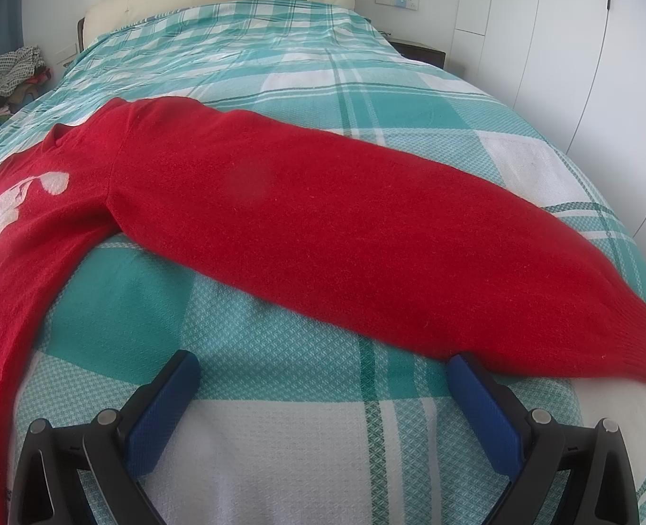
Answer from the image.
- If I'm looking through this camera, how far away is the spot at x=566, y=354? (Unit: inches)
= 3.4
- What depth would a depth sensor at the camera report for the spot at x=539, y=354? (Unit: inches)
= 3.5
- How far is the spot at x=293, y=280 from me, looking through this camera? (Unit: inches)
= 4.5
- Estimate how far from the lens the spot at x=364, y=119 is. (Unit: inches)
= 7.6
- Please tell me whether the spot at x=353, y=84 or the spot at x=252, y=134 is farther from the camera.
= spot at x=353, y=84
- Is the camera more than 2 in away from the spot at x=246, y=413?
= Yes
